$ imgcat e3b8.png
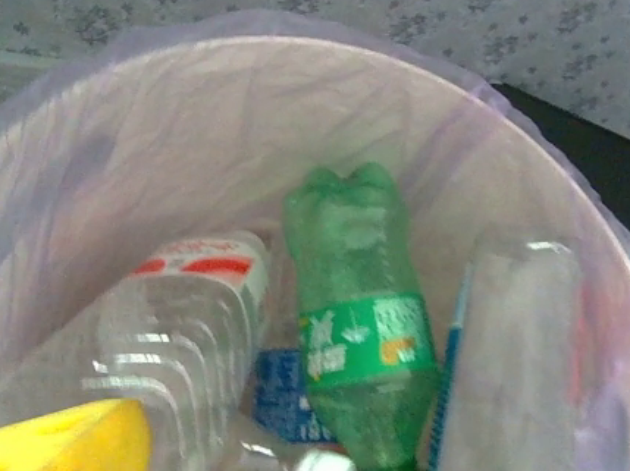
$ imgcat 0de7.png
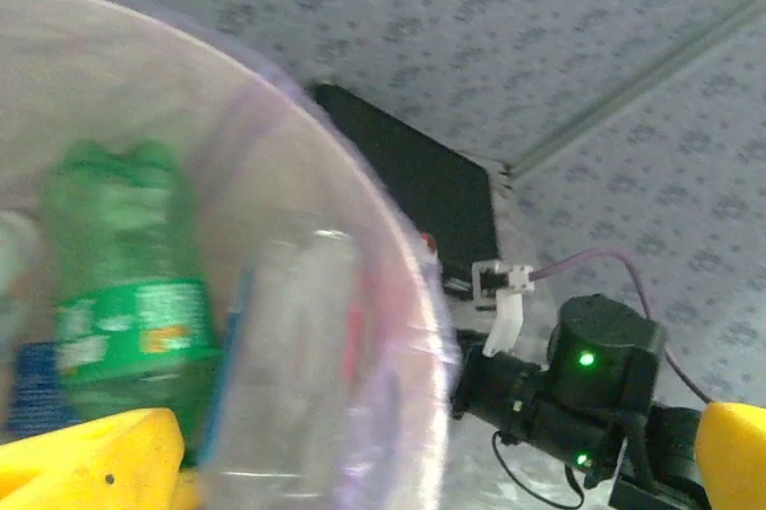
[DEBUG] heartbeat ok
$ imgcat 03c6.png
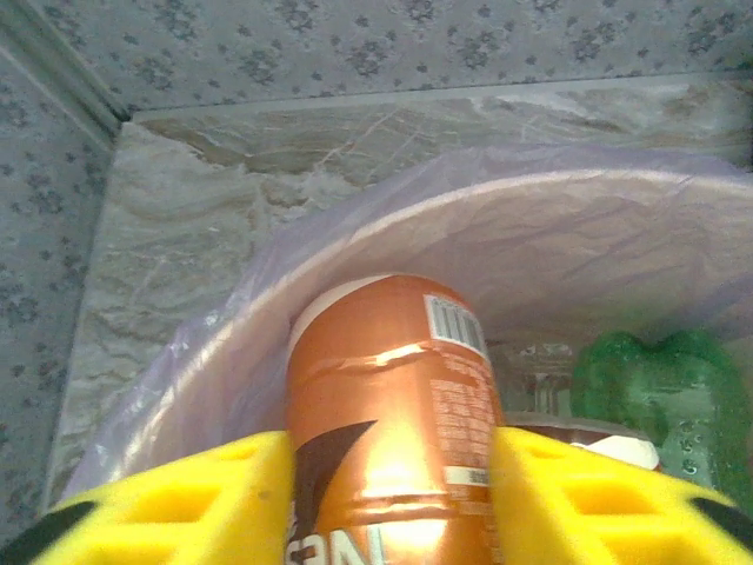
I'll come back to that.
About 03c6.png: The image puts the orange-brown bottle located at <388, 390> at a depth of 11.4 centimeters.
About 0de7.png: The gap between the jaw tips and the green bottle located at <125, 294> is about 16.5 centimeters.
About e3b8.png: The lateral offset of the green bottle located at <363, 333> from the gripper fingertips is 1.7 centimeters to the left.
